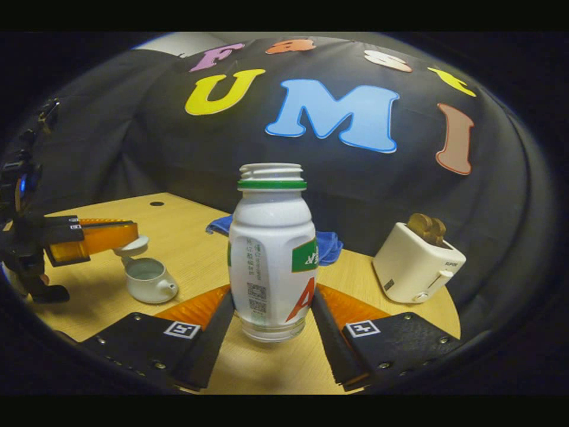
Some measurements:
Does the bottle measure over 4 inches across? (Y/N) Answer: N.
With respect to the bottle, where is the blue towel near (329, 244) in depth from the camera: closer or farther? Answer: Farther.
